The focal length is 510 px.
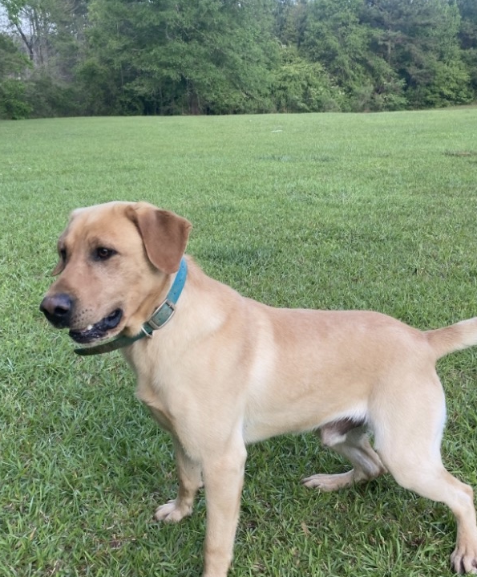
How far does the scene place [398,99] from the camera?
55156mm

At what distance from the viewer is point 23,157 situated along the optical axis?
49.2 feet

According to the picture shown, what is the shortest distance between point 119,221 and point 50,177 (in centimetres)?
1021

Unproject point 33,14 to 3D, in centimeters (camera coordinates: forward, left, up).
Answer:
(5033, 2015, 2673)

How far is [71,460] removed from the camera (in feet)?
9.05

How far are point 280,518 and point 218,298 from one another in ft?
3.72

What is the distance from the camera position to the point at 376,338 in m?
2.35

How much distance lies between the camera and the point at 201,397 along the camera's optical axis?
2026mm

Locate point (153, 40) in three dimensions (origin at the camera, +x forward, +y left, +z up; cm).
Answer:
(4609, 761, 2199)

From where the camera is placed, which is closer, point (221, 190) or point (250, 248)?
point (250, 248)

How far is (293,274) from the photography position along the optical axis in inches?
205

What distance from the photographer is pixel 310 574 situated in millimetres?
2133

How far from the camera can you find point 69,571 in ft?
6.95

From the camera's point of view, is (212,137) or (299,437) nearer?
(299,437)

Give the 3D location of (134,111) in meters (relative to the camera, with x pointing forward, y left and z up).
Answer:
(46.00, 9.38, 15.85)

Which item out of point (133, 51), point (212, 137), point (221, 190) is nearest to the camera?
point (221, 190)

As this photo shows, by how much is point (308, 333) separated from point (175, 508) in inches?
43.5

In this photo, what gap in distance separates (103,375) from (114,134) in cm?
2056

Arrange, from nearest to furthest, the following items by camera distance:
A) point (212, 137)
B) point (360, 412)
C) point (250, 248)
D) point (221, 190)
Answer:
point (360, 412)
point (250, 248)
point (221, 190)
point (212, 137)

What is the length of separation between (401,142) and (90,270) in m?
15.5

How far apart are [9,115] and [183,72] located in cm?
1504

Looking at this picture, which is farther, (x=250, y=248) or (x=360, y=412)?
(x=250, y=248)

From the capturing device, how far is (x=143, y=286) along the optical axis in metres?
2.08
